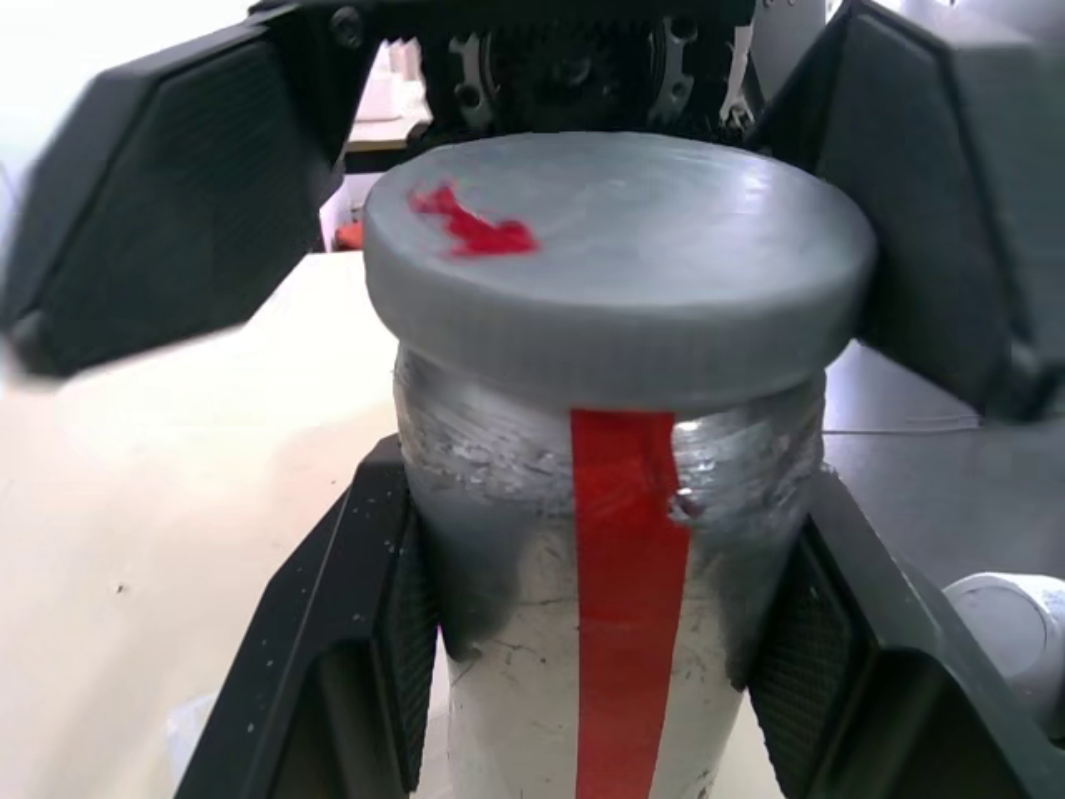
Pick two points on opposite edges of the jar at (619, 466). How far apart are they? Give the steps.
Real span ~ 4.0 cm
Opposite edges: (406, 466), (817, 466)
Apparent span = 817 - 406 = 411 px
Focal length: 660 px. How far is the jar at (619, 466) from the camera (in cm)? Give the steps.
Depth = focal length * real span / apparent span = 660 * 4.0 / 411 = 6.4 cm
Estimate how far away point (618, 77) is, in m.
0.102
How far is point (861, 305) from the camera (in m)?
0.057
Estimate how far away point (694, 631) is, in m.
0.064
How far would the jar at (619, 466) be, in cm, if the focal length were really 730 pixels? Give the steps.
Depth = focal length * real span / apparent span = 730 * 4.0 / 411 = 7.1 cm
